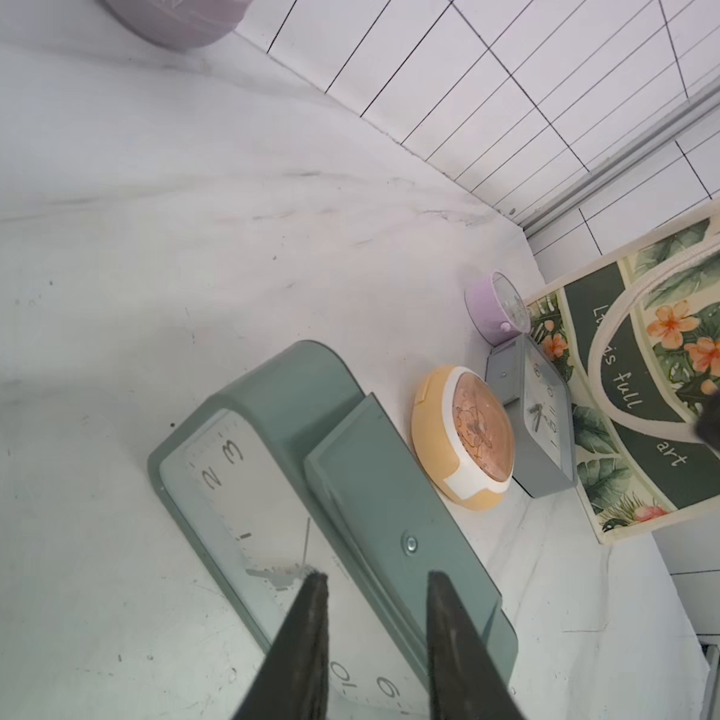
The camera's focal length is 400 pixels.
(1) If the gripper moved left, as seen from its wrist camera, would that carry it toward the alarm clock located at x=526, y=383?
Solution: No.
(2) To grab the alarm clock, should the gripper move toward the left or right side of the image?
Solution: Right.
(3) If the hand sits mid-frame, which side of it, right or left, has more room to spare because of the canvas bag located at x=674, y=318?
Solution: Left.
